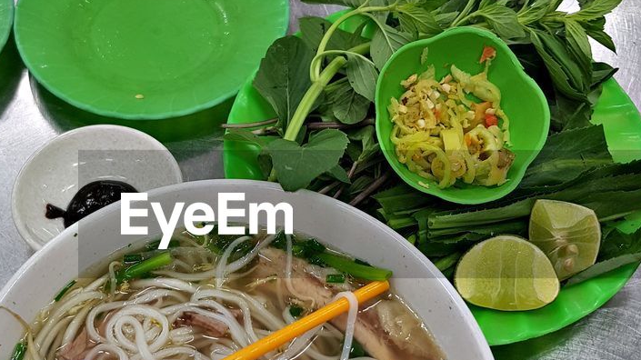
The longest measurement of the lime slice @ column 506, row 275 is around 4.3 cm.
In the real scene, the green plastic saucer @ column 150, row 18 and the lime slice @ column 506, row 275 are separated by 22.4 cm, point to point.
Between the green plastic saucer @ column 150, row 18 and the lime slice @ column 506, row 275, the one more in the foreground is the lime slice.
